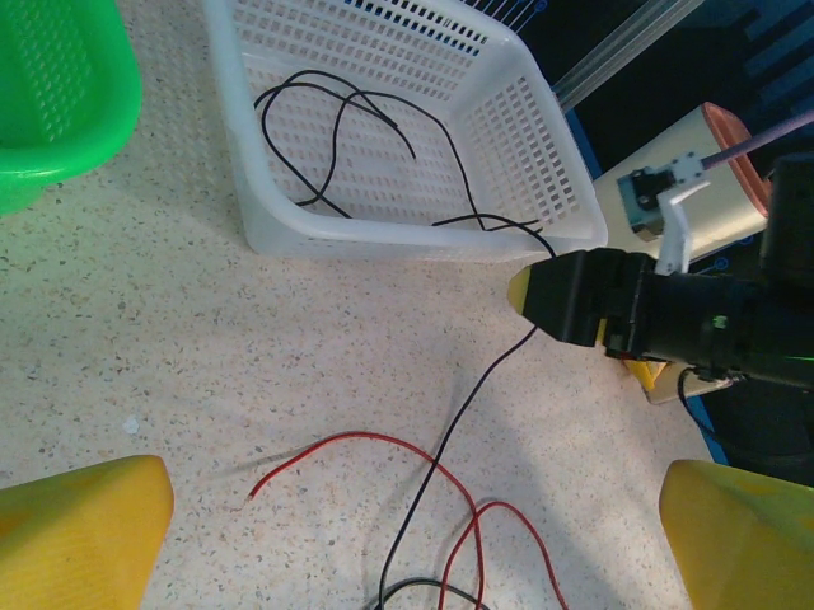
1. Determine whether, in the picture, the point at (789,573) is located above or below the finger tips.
Below.
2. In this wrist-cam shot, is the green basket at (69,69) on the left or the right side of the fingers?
Left.
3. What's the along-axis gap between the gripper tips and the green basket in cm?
Approximately 21.7 cm.
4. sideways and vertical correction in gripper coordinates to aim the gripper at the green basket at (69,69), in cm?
18.4 cm left, 6.6 cm up.
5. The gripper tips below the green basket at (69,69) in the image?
Yes.
